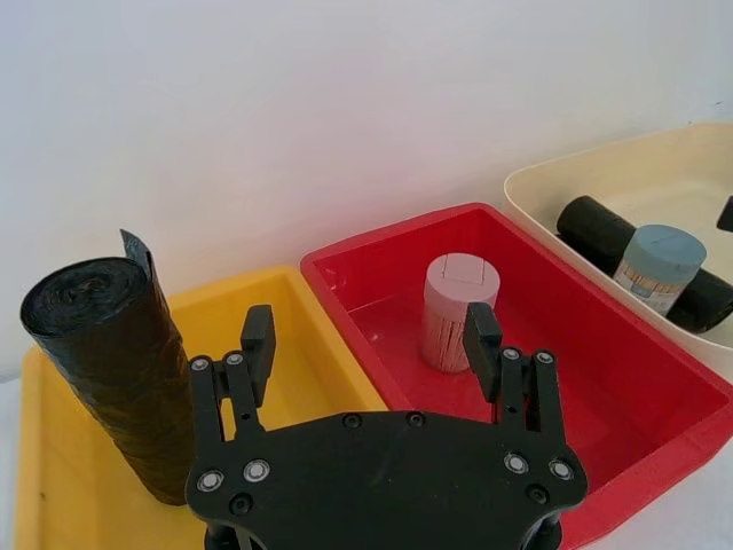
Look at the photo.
Answer this for the image: the point at x=707, y=196 closer to the camera than the garbage bag at x=113, y=371?
Answer: No
How far is the garbage bag at x=113, y=371 away from the point at x=162, y=511 (centimeters)?
Answer: 14.0
Which is further into the scene, the point at x=65, y=235 or the point at x=141, y=390?
Answer: point at x=65, y=235
Distance from the point at x=135, y=205 to the point at x=707, y=196 (centimeters)?
Answer: 67.1
Quick one: depth of the point at x=135, y=446 (centimeters)?
Answer: 22.5
Estimate the distance from the camera to the point at x=162, y=511. (Unit: centimeters)
Answer: 27.5
Is the camera closer to the point at x=135, y=205 than to the point at x=580, y=211?
Answer: Yes
